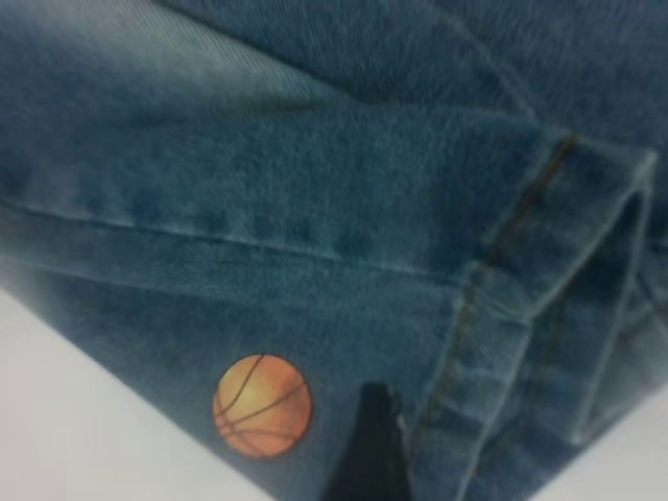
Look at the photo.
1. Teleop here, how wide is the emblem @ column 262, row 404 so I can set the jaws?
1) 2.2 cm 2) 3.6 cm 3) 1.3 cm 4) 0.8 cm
2
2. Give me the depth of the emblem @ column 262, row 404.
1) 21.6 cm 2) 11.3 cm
1
